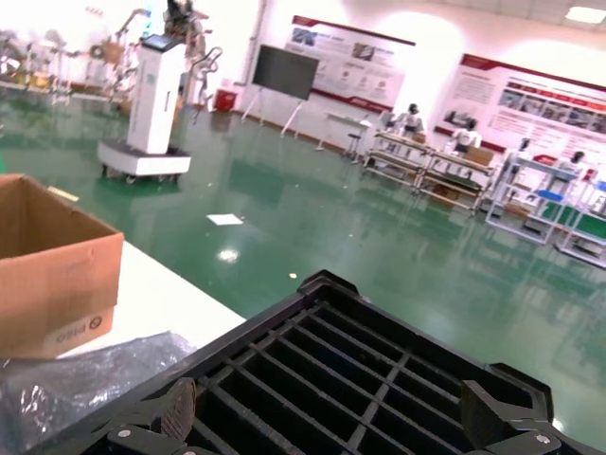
- Please determine whether the surface at (224,288) is closer to the camera than the surface at (442,240). Answer yes or no.
- Yes.
- is the surface at (301,136) closer than 6 m to the camera
Answer yes or no.
- No.
- Distance to the surface at (15,85) exceeds distance to the surface at (285,271) by how much? Use m.
- 2.17 m.
- How far does the surface at (7,359) lie from the point of view of this shot? Use m.
- 0.42 m.
- please estimate depth for the surface at (369,104)
Use m.
- 6.67 m.
- Give an estimate of the distance between the surface at (369,104) and the surface at (442,240). Use m.
- 3.44 m.
